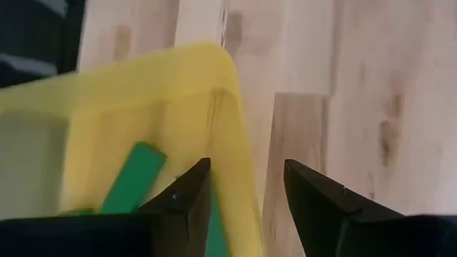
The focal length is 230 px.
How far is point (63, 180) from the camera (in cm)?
20.6
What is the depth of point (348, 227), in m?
0.06
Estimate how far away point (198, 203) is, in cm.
7.0
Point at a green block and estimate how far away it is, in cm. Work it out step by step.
Pixel: (145, 163)
Edges: (118, 175), (148, 191)
Size in pixels = √((148 − 118)² + (191 − 175)²) = 34 px
Physical size ≈ 2.8 cm
Distance from the camera = focal length × physical size / size in pixels = 230 × 2.8 / 34 = 18.9 cm
